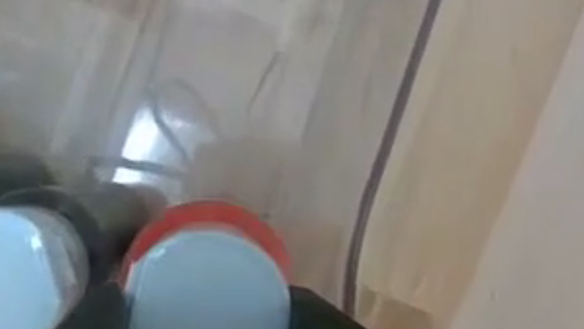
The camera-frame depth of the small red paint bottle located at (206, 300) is 0.09m.
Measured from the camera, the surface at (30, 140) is 0.21m away.
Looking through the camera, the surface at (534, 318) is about 0.22m away.
